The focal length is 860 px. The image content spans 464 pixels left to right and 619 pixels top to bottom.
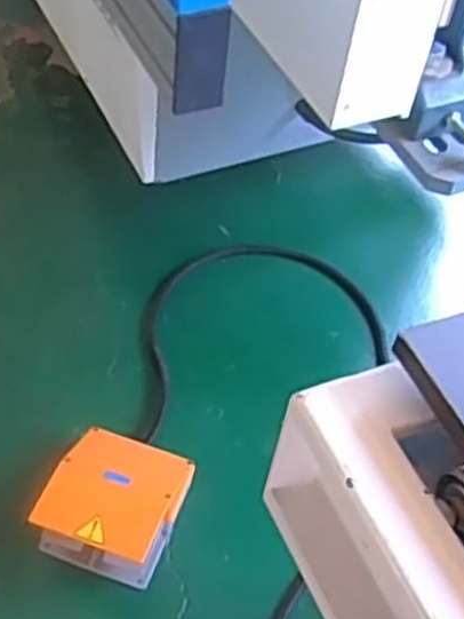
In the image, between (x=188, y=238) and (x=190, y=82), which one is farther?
(x=188, y=238)

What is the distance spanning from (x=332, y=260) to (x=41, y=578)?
0.808 meters

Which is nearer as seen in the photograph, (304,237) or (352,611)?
(352,611)

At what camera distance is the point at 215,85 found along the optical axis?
0.661 m

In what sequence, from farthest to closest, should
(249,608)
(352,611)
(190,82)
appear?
(249,608) > (190,82) > (352,611)

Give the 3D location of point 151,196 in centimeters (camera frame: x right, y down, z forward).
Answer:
(-16.3, -22.3, 174.4)

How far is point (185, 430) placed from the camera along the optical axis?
1399 millimetres

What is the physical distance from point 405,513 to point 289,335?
1.051m

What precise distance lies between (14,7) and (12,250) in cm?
85.3

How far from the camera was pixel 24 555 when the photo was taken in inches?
49.64

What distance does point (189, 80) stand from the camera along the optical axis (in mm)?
648

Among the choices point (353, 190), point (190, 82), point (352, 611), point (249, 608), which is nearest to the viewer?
point (352, 611)

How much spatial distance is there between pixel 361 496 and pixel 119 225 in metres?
1.269

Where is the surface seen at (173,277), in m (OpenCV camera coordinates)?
(-0.112, -0.058, 1.616)

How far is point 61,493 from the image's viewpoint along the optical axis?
46.84 inches

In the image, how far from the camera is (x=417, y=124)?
1059 mm

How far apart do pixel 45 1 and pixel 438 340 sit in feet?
5.364

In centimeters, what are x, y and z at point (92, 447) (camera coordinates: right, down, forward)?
(-20.8, 20.6, 125.1)

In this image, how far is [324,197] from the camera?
1.894 metres

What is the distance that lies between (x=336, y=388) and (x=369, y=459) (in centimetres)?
5.0

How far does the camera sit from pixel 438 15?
93.8cm

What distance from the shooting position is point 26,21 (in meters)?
2.137
